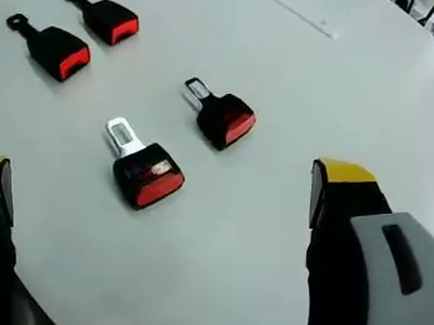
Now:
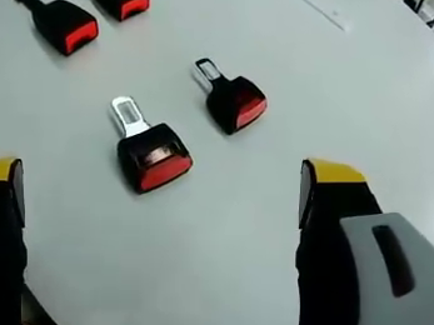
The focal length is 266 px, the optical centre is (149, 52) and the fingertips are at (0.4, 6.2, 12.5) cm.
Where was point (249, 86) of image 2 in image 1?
[237, 103]
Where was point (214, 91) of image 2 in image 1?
[204, 109]
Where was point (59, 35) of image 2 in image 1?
[53, 62]
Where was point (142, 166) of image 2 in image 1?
[137, 184]
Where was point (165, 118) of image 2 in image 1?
[157, 137]
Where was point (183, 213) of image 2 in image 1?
[178, 227]
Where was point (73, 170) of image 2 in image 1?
[71, 190]
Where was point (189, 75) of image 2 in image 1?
[179, 95]
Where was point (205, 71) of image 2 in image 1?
[195, 91]
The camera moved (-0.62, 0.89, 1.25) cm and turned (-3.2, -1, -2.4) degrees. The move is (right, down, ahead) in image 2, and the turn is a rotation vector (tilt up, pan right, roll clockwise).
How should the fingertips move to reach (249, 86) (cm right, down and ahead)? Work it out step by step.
Match in image 1: (237, 103)
Lens distortion: small
Corrected for the turn = (237, 103) rotated by (3.2, 1, 2.4) degrees = (239, 92)
Parallax in x = 239 - 249 = -10 px
Pixels from centre = 239 - 149 = 90 px
Depth = (focal length * move right - pixels from centre * move ahead) / parallax = (266 * (-0.62) - 90 * 1.25) / (-10) = (-164.92 - 112.5) / (-10) = -277.42 / (-10) = 27.7 cm
Right of the camera: about 11.0 cm
Down from the camera: about 3.8 cm
From the fingertips = (right, down, depth) - fingertips = (11.0, 3.8, 27.7) - (0.4, 6.2, 12.5) = (10.6, -2.4, 15.2) cm
Between the fingers? no
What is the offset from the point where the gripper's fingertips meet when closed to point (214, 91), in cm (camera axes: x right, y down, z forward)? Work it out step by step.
Match in image 1: (204, 109)
Lens distortion: small
Corrected for the turn = (204, 109) rotated by (3.2, 1, 2.4) degrees = (206, 96)
Parallax in x = 206 - 214 = -8 px, too small to triangulate
Depth by eye: about 27.5 cm
Right of the camera: about 6.9 cm
Down from the camera: about 4.2 cm
From the fingertips = (right, down, depth) - fingertips = (6.9, 4.2, 27.5) - (0.4, 6.2, 12.5) = (6.5, -2.0, 15.0) cm
Between the fingers? no
